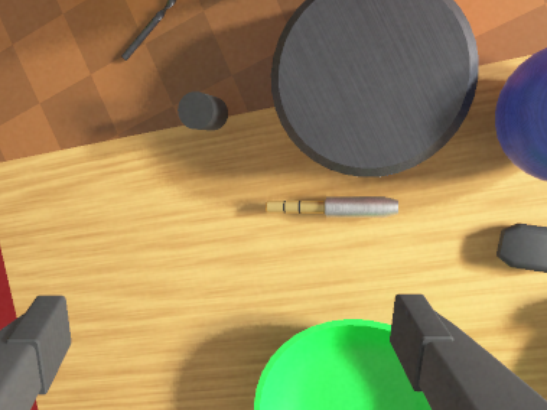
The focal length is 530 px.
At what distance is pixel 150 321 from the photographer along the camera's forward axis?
0.292 m

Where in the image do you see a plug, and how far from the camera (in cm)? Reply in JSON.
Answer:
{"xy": [338, 207], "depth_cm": 25.6}

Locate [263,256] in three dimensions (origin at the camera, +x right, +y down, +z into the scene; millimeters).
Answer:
(-5, 27, 276)

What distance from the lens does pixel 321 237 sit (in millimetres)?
270

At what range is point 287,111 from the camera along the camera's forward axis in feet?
0.757

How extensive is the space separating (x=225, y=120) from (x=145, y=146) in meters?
0.047

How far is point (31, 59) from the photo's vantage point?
0.286 meters

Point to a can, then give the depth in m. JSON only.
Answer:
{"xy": [374, 72], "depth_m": 0.223}

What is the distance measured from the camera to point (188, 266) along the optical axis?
0.284 m

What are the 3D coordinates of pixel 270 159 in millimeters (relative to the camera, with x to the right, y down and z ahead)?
(-2, -23, 270)

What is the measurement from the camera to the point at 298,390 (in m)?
0.276

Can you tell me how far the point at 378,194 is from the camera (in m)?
0.263

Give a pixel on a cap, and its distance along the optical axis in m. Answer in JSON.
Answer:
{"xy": [202, 111], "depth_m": 0.244}

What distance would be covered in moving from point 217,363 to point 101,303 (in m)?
0.074

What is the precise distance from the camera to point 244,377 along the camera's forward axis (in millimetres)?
286
